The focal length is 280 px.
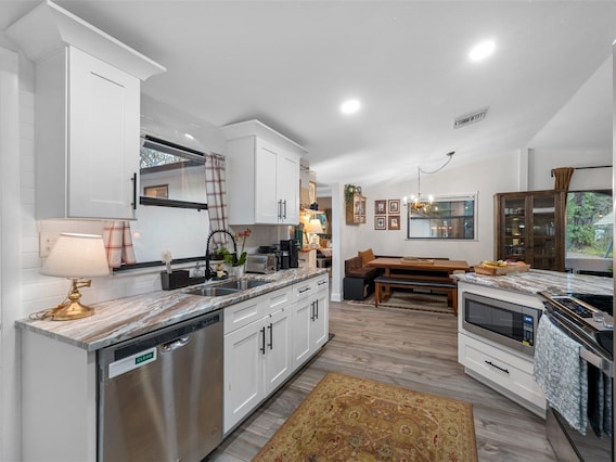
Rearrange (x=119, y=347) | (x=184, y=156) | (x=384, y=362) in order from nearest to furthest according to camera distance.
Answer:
1. (x=119, y=347)
2. (x=184, y=156)
3. (x=384, y=362)

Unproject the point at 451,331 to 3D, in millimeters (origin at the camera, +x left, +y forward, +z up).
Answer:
(-1940, 3668, -1351)

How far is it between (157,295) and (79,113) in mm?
1166

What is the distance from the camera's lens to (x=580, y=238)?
4624 millimetres

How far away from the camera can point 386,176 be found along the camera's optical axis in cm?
579

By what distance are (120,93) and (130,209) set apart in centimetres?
63

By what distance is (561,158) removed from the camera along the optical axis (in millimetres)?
4939

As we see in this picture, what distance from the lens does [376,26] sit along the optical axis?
1.66 m

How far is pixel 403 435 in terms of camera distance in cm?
182

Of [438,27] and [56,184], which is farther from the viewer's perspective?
[438,27]

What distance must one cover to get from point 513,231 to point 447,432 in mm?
4472

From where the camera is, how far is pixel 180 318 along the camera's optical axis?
4.85ft

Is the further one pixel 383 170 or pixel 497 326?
pixel 383 170

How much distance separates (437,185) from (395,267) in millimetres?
2345

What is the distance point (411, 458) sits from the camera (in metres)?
1.65

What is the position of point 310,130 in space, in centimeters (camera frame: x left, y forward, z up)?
(-4, 296, 107)

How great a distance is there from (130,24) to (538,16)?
249cm

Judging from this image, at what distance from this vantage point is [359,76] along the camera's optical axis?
7.00ft

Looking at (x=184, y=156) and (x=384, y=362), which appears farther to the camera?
(x=384, y=362)

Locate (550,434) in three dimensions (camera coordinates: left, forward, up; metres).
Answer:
(-1.52, 1.68, -1.27)

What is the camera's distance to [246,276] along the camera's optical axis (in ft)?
8.94

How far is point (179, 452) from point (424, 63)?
2968mm

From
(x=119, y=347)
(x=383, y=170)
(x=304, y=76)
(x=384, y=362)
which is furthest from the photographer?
(x=383, y=170)
